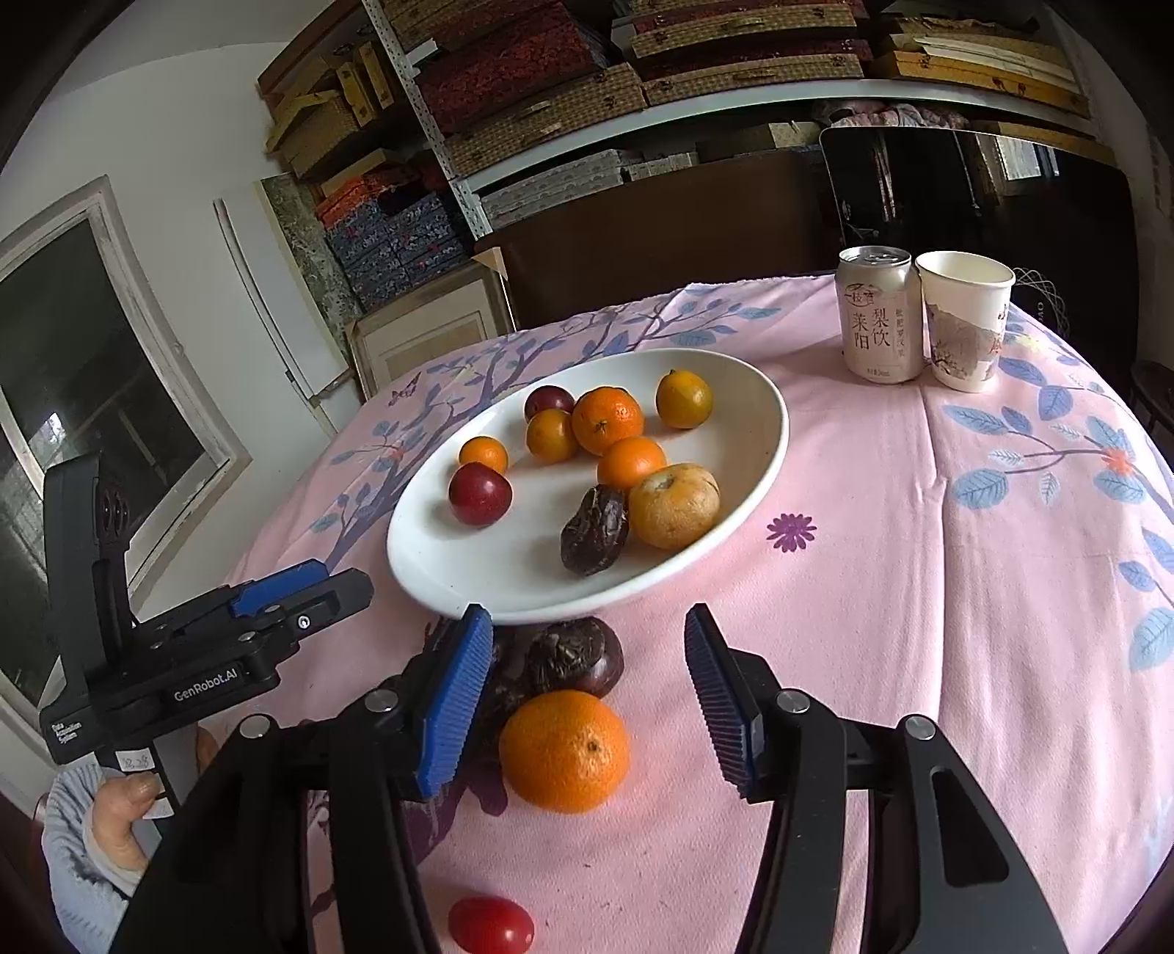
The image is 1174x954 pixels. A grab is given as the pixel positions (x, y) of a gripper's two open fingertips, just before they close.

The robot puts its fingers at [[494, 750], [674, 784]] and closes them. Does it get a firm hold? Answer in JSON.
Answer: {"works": true}

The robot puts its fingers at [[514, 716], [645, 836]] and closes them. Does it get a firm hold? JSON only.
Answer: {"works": true}

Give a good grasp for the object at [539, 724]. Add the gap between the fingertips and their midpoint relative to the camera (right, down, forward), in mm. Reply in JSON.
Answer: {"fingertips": [[525, 831], [627, 693]], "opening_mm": 69, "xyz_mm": [-5, 100, 152]}

